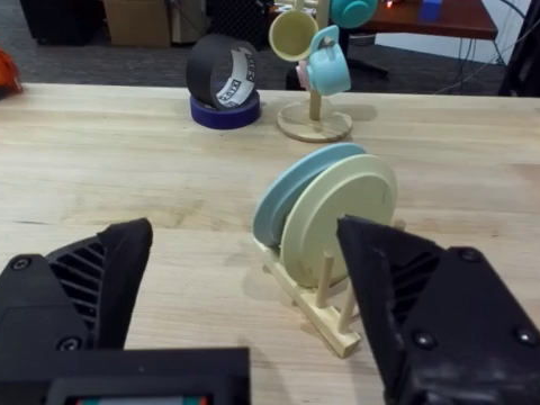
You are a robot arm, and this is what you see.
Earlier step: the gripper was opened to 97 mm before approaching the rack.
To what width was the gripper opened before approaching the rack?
97 mm

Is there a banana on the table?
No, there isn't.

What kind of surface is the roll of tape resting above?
A light wooden tabletop

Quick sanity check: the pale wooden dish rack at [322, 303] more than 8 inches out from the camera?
yes

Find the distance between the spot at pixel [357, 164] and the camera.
That's 11.5 inches.

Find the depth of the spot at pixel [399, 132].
22.0 inches.

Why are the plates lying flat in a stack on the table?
They aren't lying flat; they are standing upright in a rack.

